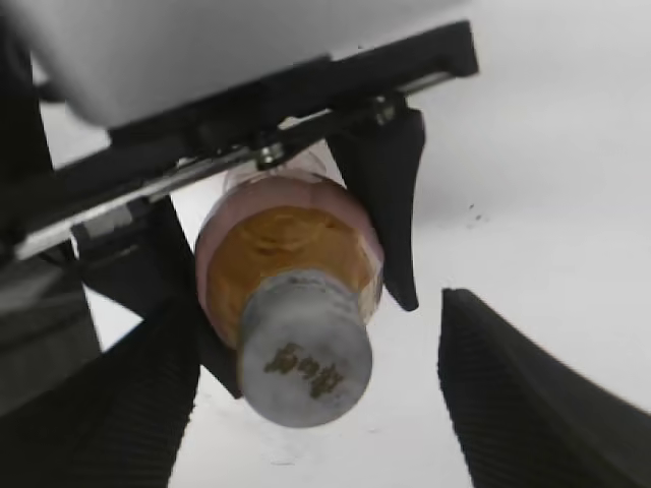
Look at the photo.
**Could you estimate how far the cap at x=305, y=351 is from the fingertips of the gripper?**
roughly 3.2 centimetres

